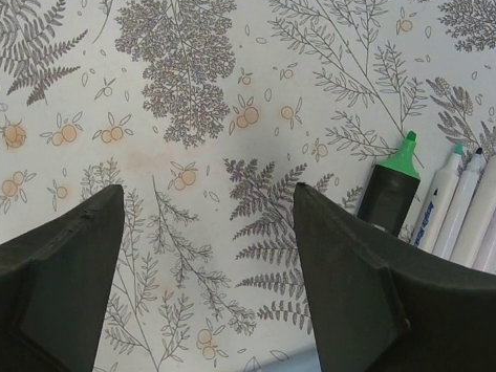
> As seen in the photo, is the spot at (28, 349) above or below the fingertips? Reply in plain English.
In the photo, the spot at (28, 349) is below the fingertips.
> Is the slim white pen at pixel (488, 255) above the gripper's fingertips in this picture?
No.
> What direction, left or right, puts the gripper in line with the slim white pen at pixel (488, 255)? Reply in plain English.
For the slim white pen at pixel (488, 255), it's right.
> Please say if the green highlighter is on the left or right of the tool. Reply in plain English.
From what I can see, right.
